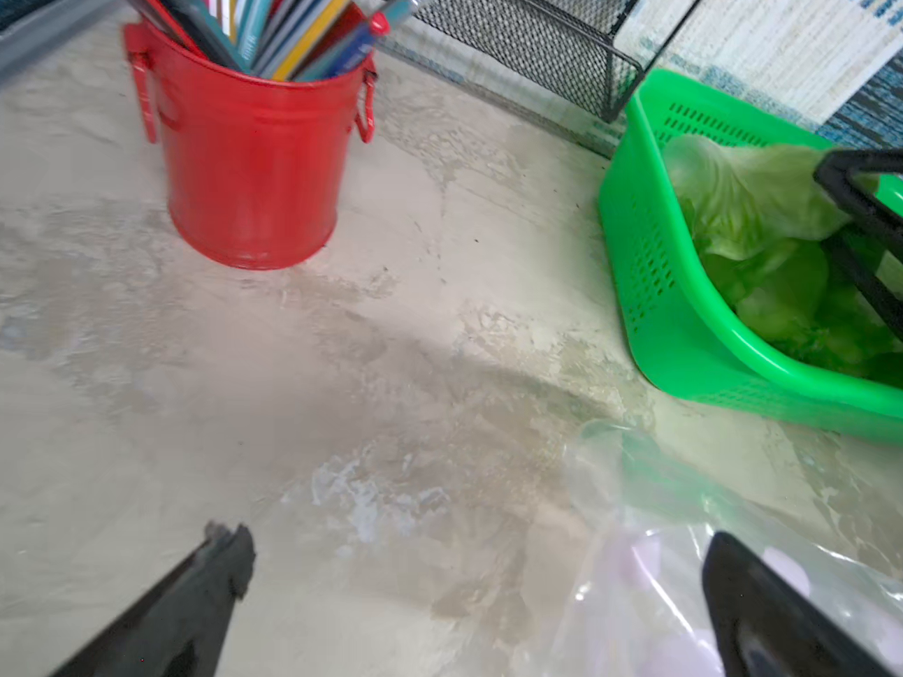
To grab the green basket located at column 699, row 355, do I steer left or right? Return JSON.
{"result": "right"}
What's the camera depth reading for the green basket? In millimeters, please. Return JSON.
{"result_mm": 264}
